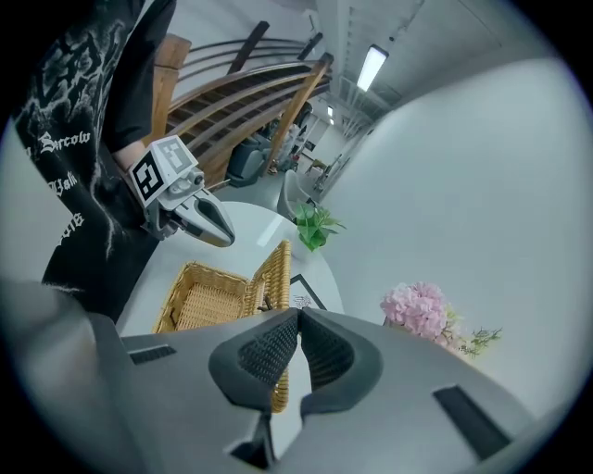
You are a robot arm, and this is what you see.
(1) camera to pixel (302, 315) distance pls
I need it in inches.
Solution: approx. 4.0 inches
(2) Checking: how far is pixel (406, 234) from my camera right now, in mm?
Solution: approx. 423 millimeters
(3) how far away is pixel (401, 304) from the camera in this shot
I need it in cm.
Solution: approx. 13.0 centimeters
